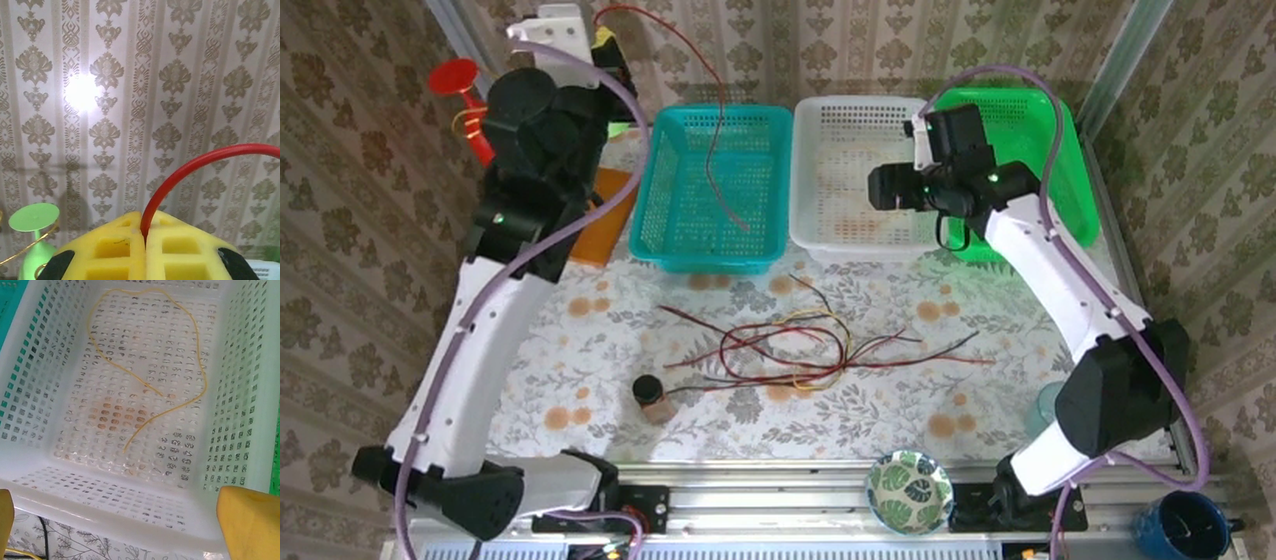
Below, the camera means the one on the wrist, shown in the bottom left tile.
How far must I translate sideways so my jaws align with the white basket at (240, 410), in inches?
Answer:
4.8 inches right
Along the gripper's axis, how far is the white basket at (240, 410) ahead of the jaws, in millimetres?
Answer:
145 millimetres
